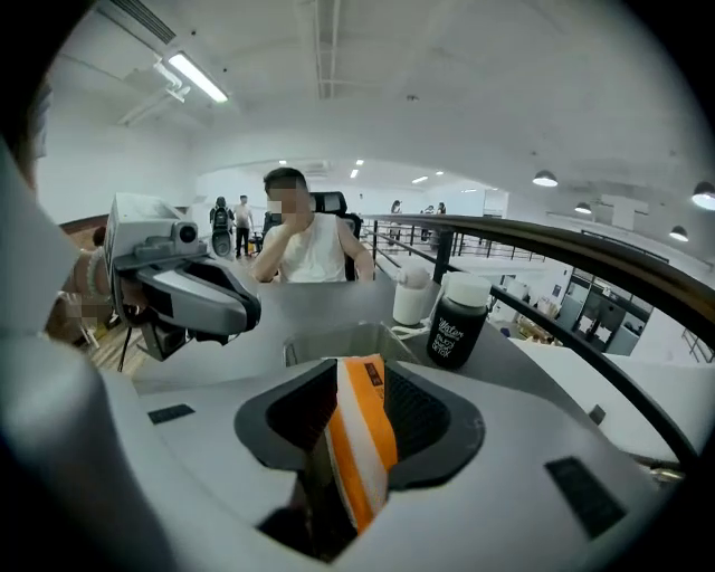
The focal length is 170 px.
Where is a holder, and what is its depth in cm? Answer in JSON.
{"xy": [330, 340], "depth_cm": 20.8}
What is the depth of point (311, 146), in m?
2.714
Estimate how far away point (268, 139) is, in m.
2.533
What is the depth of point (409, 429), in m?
0.077
